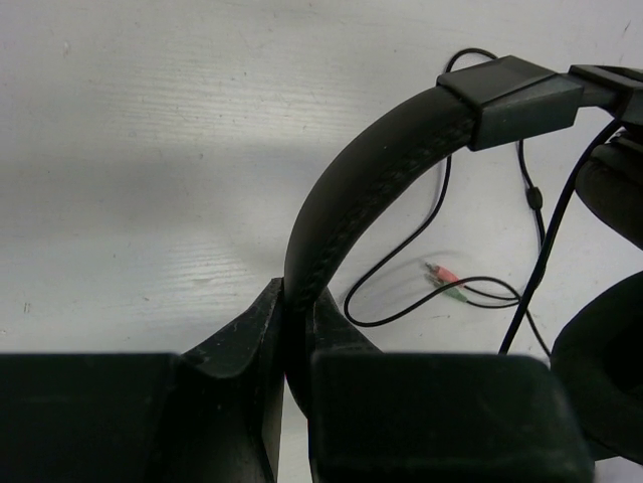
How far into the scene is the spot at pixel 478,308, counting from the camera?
360 mm
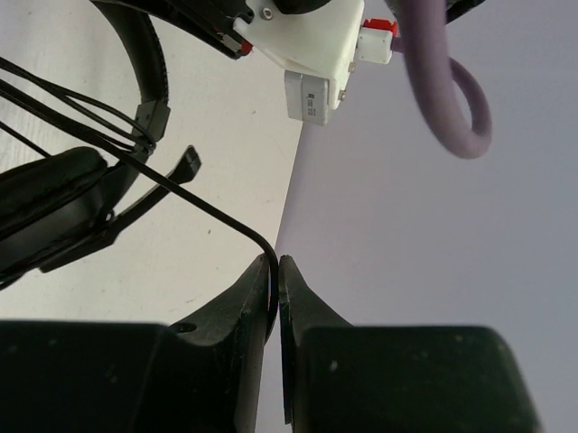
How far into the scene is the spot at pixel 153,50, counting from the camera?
220 mm
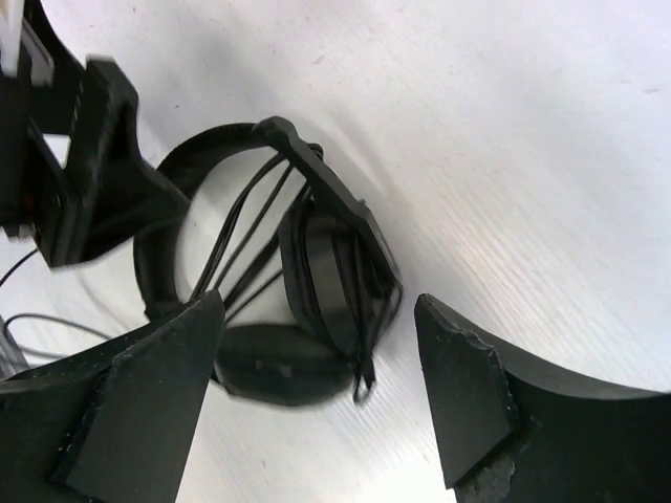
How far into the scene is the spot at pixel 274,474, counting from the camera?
292 mm
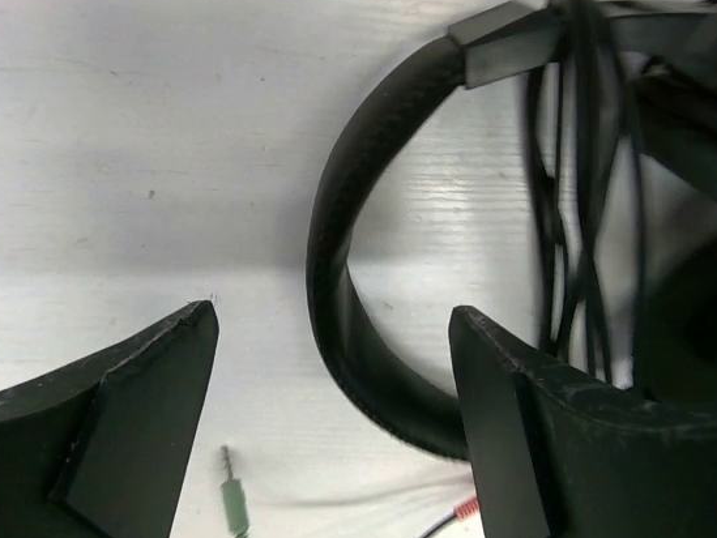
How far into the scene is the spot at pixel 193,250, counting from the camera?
185 mm
